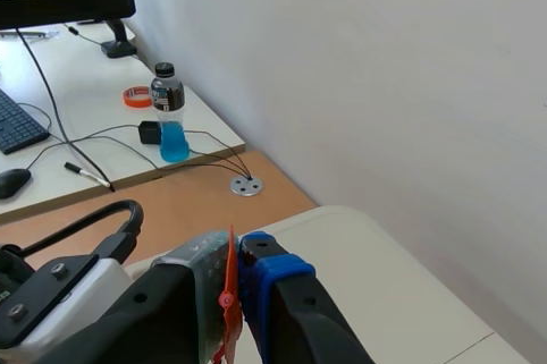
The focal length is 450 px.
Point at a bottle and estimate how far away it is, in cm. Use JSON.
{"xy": [167, 89], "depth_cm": 92.8}
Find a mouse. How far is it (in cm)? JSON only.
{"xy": [6, 185], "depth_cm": 92.7}
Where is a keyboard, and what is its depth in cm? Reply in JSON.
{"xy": [14, 130], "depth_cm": 108.3}
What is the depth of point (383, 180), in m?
0.791
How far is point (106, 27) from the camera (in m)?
1.619
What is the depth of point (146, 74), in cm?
137.2
